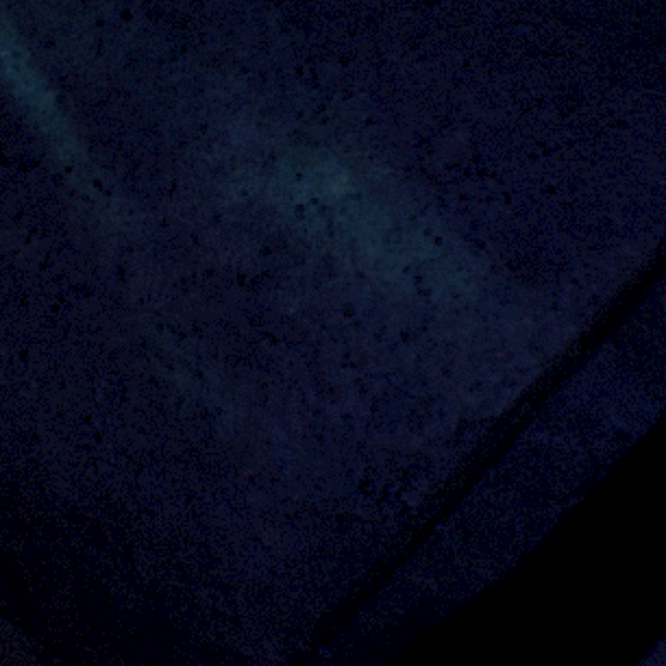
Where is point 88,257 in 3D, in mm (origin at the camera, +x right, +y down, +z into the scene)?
(-284, -85, 772)

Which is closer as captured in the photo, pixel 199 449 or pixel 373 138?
pixel 373 138

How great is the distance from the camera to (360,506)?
845 mm

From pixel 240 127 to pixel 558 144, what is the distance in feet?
1.15

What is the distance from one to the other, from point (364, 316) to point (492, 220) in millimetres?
175

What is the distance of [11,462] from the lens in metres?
0.86

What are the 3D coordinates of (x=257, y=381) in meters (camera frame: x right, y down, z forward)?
(-0.09, 0.05, 0.82)

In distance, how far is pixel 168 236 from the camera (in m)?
0.77

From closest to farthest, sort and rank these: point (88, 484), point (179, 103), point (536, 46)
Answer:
point (179, 103) → point (536, 46) → point (88, 484)

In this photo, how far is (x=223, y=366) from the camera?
814 mm

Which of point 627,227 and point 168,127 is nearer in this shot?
point 168,127

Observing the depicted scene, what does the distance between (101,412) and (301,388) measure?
245 mm

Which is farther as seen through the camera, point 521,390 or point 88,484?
point 88,484

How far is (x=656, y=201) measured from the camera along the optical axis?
814 mm

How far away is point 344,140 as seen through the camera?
2.54 feet

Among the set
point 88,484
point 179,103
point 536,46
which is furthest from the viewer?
point 88,484

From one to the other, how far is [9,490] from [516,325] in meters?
0.65

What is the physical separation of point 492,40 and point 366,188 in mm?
225

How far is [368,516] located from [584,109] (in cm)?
51

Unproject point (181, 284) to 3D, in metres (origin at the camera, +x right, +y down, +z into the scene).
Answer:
(-0.17, -0.06, 0.78)

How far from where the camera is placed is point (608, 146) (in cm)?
81

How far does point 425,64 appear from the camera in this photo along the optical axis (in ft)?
2.54

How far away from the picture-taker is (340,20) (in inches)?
29.3
